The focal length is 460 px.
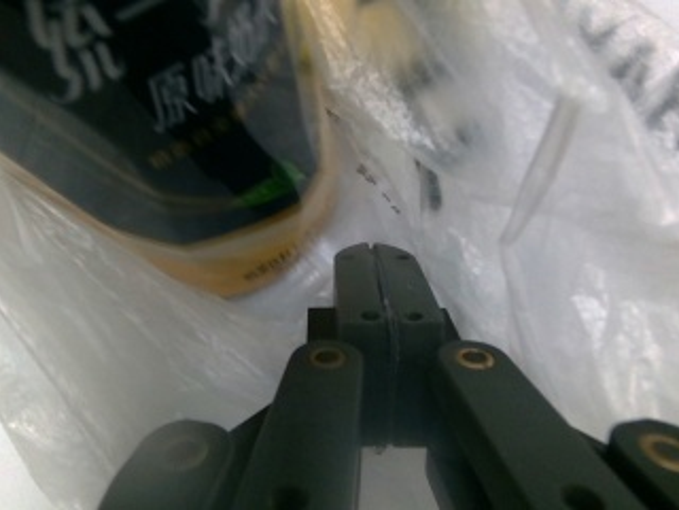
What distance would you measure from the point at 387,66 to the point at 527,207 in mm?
66

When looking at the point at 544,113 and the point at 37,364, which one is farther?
the point at 544,113

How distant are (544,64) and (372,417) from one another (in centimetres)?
13.4

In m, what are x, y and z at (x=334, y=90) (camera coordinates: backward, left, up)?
(-0.152, 0.002, 0.054)

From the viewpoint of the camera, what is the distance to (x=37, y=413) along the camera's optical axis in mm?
100

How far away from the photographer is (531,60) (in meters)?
0.156

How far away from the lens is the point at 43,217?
12.7cm

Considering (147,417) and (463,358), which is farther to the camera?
(147,417)

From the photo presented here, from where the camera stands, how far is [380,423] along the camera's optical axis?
0.267 feet

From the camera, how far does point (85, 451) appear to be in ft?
0.319

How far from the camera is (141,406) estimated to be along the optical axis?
108 mm

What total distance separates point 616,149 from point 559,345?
6.7 centimetres

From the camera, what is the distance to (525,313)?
0.128 meters

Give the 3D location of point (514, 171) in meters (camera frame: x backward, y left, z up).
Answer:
(-0.145, -0.055, 0.026)

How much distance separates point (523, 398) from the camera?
2.45 inches

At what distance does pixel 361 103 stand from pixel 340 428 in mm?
120

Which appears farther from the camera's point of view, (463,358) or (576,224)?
(576,224)

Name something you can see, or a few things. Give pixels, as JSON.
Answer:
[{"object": "dark-labelled bottle", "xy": [126, 117]}, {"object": "bag film", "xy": [624, 264]}]
